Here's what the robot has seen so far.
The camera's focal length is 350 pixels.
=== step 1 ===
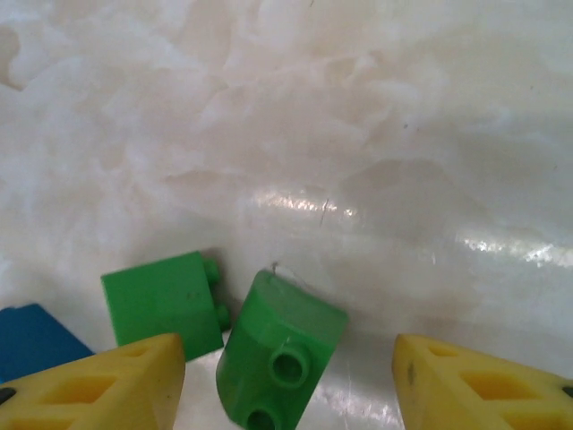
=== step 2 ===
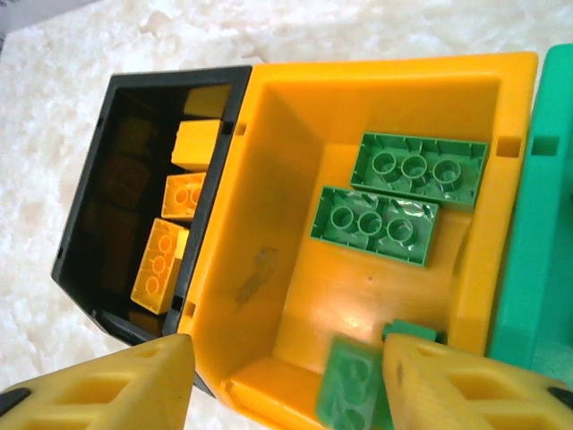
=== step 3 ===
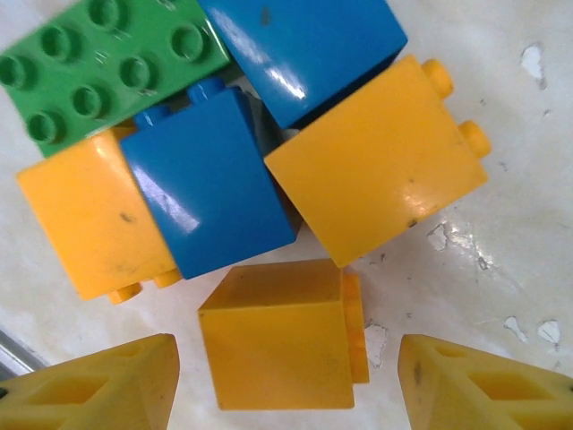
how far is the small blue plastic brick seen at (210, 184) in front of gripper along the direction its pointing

9 millimeters

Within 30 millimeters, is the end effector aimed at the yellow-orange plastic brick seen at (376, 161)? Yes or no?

no

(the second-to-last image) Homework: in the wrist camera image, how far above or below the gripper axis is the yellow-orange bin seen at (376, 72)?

64 millimeters up

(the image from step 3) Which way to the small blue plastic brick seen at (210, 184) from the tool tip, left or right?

left

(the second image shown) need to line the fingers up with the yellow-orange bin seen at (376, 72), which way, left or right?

right

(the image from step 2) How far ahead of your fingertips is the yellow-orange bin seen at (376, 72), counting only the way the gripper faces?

86 millimeters

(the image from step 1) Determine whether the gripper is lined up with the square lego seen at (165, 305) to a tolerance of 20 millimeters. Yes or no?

no

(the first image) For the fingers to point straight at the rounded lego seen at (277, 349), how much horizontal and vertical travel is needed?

3 millimeters to the left / 8 millimeters up

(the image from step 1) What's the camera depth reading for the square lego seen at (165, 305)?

104 millimeters

